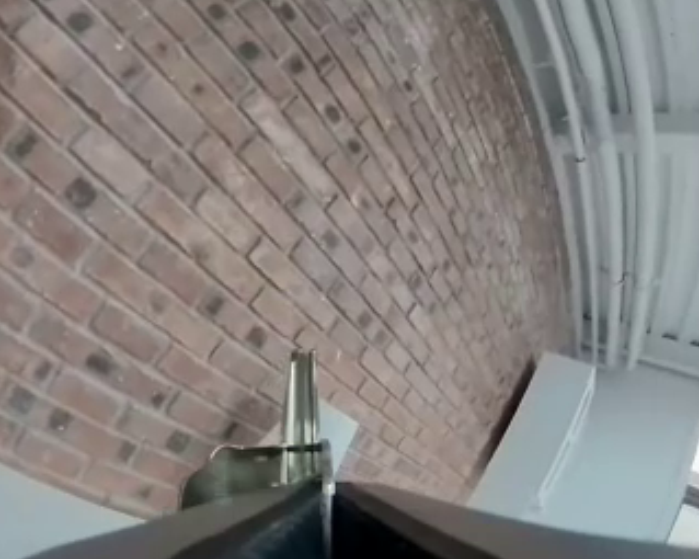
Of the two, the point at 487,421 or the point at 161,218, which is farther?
the point at 487,421

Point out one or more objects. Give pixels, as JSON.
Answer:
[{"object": "strip", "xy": [301, 408]}]

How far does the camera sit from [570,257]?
179.2 cm

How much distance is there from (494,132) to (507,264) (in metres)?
0.47

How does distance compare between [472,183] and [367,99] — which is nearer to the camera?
[367,99]

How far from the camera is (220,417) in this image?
537 millimetres

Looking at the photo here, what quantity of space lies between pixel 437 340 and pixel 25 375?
951 mm

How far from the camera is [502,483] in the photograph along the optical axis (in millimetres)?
1202

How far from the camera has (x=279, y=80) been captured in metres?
0.53

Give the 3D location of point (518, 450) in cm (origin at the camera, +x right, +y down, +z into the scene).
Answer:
(75.7, 73.4, 126.3)

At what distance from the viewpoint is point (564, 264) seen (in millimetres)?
1728

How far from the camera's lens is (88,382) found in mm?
387

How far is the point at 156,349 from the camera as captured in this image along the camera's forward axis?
0.45 m

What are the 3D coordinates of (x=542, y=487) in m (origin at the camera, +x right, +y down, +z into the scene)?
(0.820, 0.840, 1.117)

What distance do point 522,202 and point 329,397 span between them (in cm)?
105.5

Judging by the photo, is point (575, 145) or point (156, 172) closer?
point (156, 172)

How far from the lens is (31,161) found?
0.31m

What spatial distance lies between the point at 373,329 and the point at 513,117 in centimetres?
96.6
